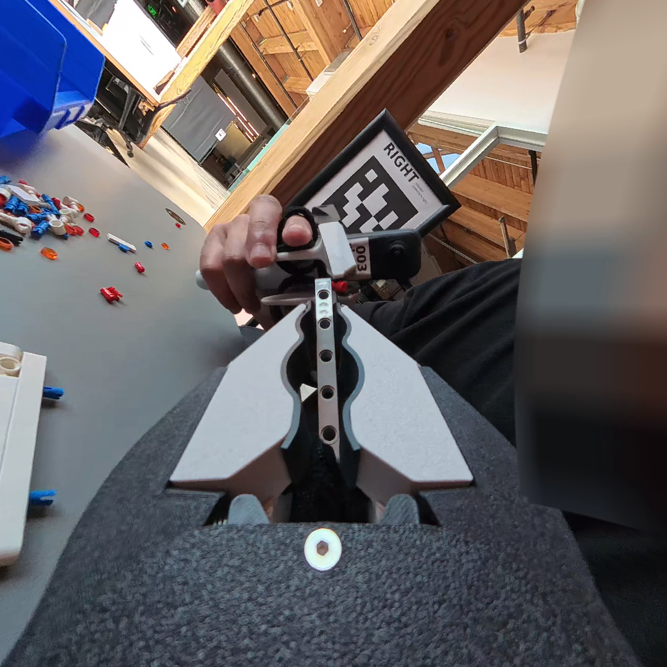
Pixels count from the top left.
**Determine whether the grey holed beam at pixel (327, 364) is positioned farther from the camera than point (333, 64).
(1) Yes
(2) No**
2

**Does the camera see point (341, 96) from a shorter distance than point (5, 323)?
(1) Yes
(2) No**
2

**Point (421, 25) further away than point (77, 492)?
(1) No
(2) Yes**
2

